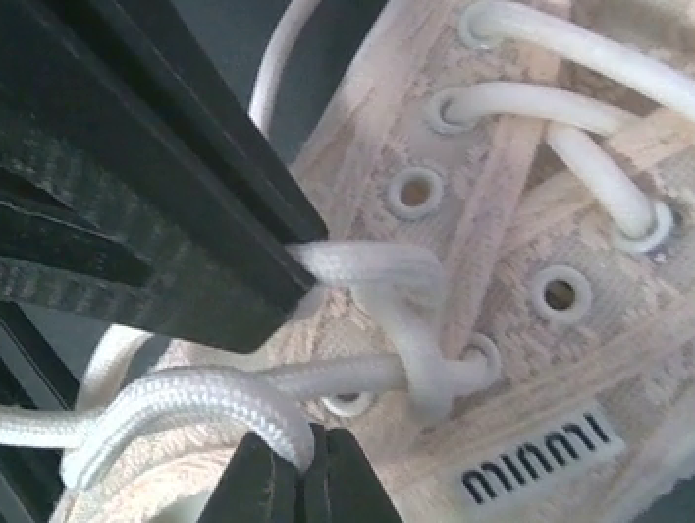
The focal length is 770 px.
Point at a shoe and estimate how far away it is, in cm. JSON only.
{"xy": [619, 122], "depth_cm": 11.4}
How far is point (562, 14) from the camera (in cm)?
12.0
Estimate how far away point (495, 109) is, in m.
0.119
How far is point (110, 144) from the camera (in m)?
0.076
